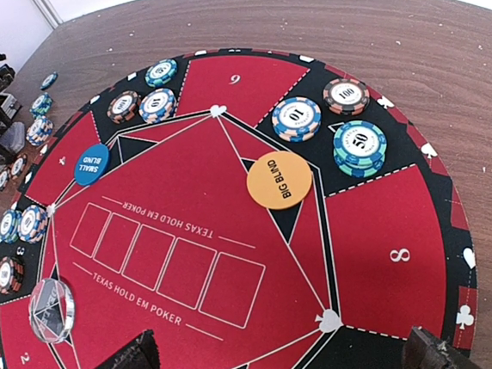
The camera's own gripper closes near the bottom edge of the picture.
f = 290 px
fingertips to the orange button at (279, 181)	14.1 centimeters.
lateral move to align with the blue button at (92, 163)	Left by 19.3 centimeters.
end effector approach distance the blue button at (92, 163)	18.3 centimeters.
Cam view up-or-down from the gripper's centerline for the blue button at (92, 163)	Up.
